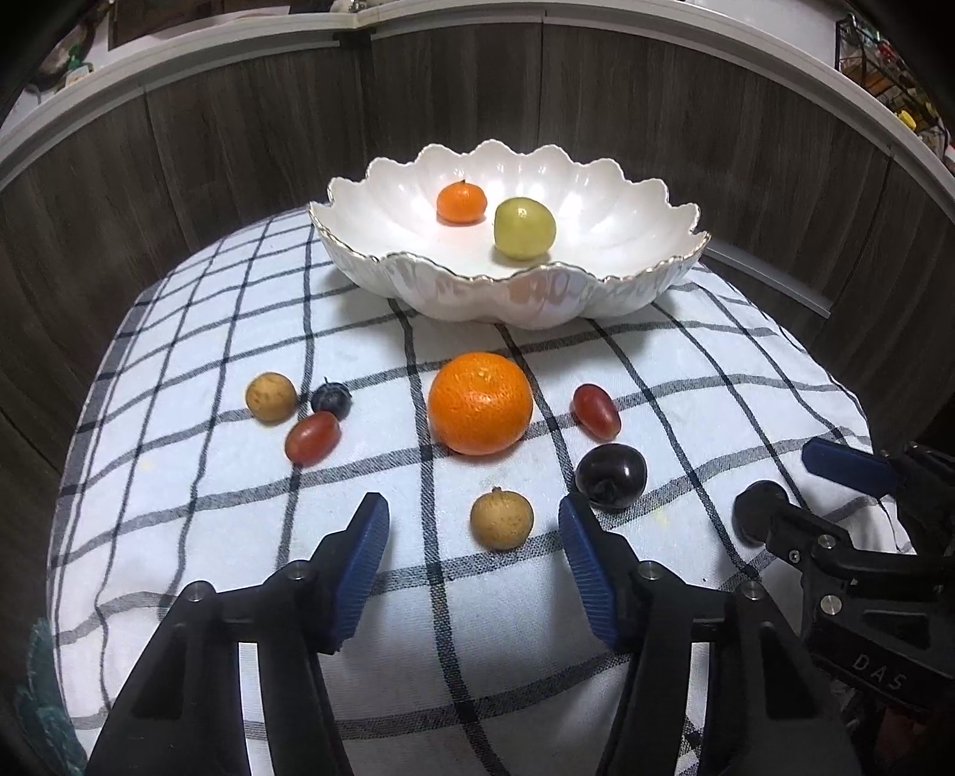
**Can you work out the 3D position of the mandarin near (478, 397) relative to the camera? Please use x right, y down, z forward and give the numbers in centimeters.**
0.2, -0.3, 14.0

